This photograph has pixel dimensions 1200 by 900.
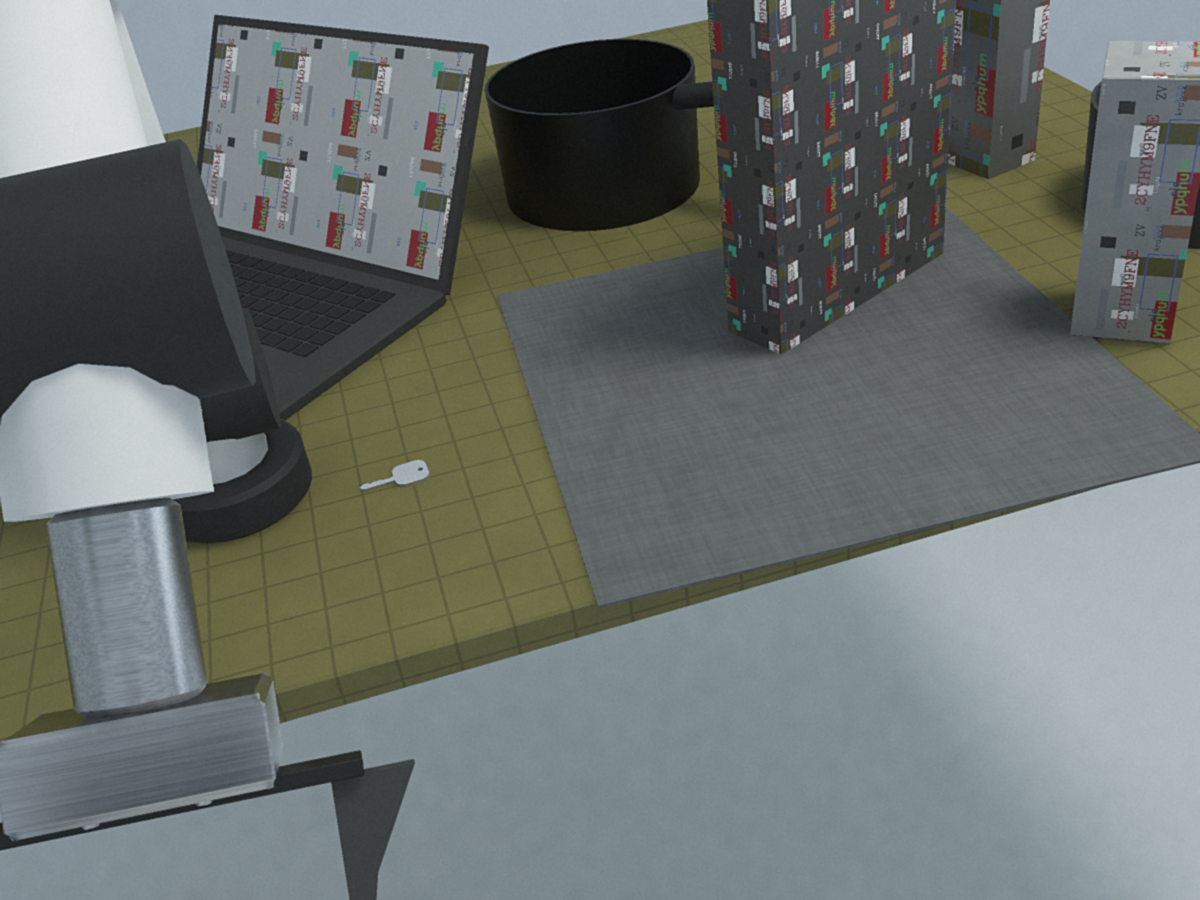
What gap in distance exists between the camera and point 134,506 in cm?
39.1

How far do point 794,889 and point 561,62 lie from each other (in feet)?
3.44

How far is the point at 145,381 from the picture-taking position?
386 millimetres

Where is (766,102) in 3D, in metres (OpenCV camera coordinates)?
(0.112, -0.233, 0.822)

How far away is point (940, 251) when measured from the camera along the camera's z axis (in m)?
1.03

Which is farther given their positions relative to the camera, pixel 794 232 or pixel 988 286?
pixel 988 286

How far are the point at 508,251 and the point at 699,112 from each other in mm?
350

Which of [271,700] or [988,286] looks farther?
[988,286]

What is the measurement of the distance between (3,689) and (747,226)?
0.58 meters

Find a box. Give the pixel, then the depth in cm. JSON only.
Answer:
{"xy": [1140, 192], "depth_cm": 82.9}

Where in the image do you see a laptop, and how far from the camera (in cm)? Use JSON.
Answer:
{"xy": [336, 185], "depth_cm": 112.1}

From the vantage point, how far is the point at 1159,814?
1593 mm

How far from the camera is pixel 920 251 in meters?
1.01

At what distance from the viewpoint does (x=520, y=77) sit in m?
1.23

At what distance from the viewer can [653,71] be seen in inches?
48.55

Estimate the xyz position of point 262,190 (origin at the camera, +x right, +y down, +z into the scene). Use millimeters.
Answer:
(-323, -249, 1174)

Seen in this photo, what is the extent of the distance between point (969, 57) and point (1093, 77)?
264.0cm

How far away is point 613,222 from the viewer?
114.5cm

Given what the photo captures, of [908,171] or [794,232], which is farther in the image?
[908,171]
